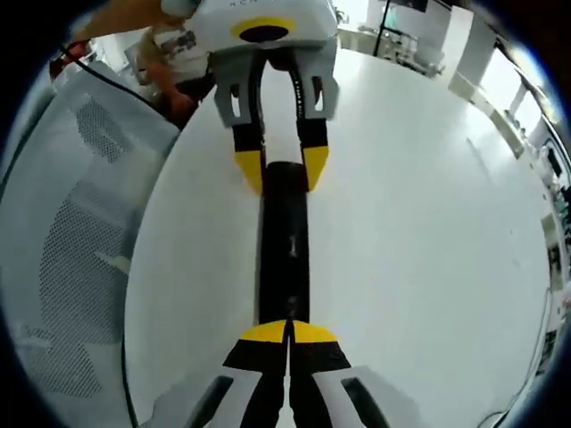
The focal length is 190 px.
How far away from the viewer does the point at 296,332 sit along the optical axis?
0.091 meters

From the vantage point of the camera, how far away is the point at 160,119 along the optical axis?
19.2 centimetres

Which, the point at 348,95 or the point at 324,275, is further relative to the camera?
the point at 348,95

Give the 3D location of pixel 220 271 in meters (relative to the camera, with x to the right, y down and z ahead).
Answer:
(-0.058, 0.037, 0.157)

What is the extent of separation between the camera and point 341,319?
14.2 centimetres

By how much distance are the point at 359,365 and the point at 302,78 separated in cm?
24.3

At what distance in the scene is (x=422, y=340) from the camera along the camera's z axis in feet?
0.421

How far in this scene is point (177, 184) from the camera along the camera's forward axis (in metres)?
0.192

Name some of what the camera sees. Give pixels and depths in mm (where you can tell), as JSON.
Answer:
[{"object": "remote", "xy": [285, 236], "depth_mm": 160}, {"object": "person", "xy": [178, 53]}]

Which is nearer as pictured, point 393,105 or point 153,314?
point 153,314

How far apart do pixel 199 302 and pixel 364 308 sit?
145 millimetres

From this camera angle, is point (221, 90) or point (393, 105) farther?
point (393, 105)

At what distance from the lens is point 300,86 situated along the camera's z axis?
0.387 ft

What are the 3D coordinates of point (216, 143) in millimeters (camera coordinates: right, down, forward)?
(-91, -112, 214)

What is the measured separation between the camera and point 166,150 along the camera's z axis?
8.57 inches

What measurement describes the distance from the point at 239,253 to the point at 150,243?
0.347ft

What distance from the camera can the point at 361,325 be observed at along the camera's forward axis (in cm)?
13.9

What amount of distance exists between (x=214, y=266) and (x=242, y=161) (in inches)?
3.85
